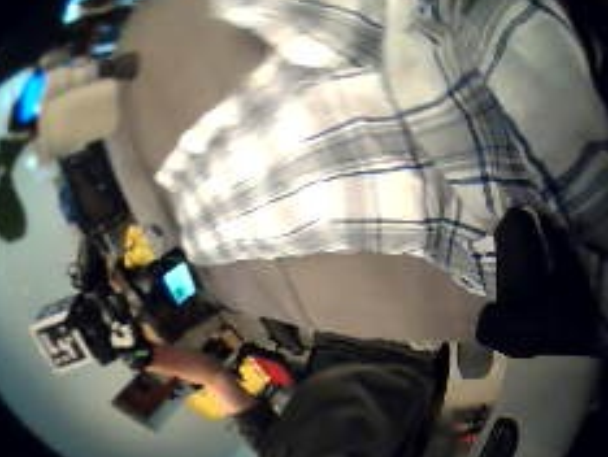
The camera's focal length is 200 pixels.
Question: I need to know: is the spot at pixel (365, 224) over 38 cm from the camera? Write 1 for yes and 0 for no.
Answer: 0

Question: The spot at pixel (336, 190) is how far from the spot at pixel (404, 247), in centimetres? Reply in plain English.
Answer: Around 7.3 cm, point to point.

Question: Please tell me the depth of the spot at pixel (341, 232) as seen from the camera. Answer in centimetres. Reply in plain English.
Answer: I'd say 17.8 cm.

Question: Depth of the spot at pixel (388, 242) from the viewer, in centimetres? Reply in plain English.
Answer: It's 15.9 cm away.

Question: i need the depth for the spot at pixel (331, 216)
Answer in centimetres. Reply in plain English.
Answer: Somewhere near 17.7 cm.

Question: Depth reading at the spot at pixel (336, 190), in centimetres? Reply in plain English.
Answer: Roughly 16.4 cm.

